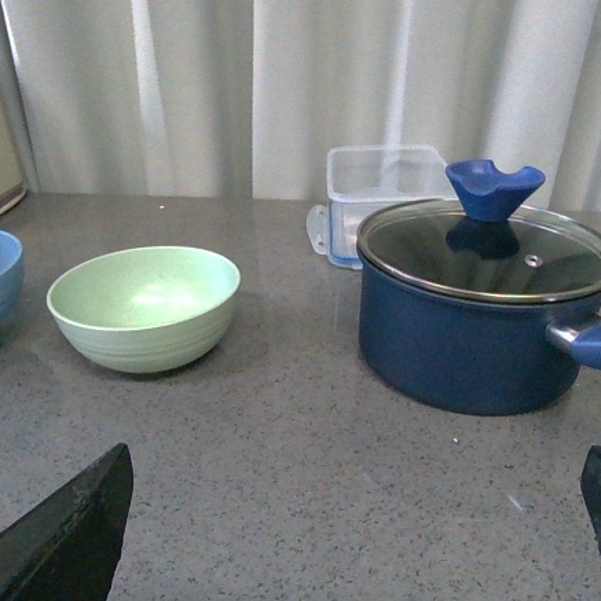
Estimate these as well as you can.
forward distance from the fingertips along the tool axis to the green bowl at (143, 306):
32 cm
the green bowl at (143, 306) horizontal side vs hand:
left
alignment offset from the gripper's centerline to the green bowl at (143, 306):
14 cm left; 13 cm down
